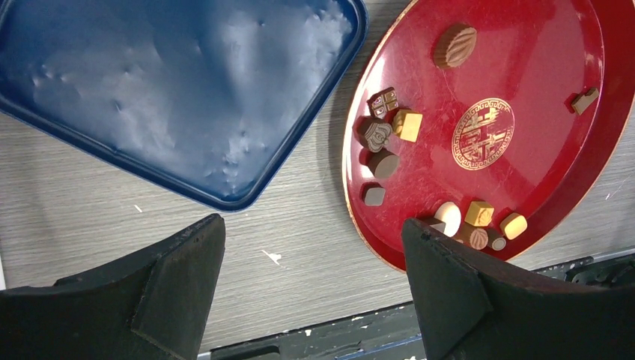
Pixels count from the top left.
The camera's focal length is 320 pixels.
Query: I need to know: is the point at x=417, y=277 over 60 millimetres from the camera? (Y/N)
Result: Y
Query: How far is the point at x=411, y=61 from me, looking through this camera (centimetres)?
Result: 25.7 centimetres
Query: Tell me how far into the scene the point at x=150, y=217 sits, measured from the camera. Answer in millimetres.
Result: 254 millimetres
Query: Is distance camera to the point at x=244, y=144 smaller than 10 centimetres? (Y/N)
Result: N
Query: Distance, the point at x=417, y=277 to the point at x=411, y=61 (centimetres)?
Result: 19.1 centimetres
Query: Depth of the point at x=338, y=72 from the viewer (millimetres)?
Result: 243 millimetres
